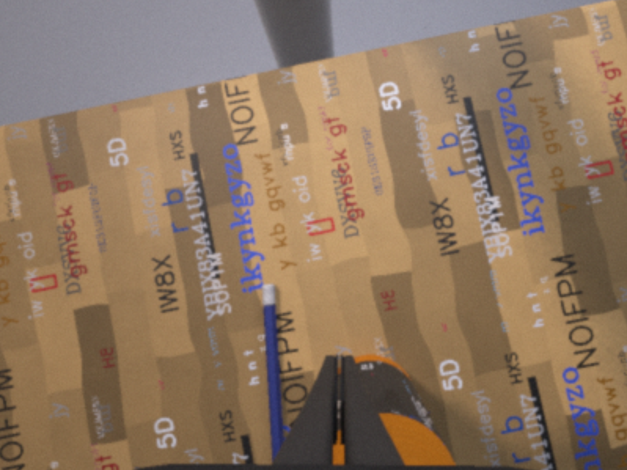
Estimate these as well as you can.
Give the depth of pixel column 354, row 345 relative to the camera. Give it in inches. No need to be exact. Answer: 10
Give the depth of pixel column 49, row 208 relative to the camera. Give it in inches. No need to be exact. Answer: 11
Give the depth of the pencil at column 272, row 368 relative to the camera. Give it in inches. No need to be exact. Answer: 10
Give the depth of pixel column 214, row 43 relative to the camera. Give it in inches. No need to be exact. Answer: 41
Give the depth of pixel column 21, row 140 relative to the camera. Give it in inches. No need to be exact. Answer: 11
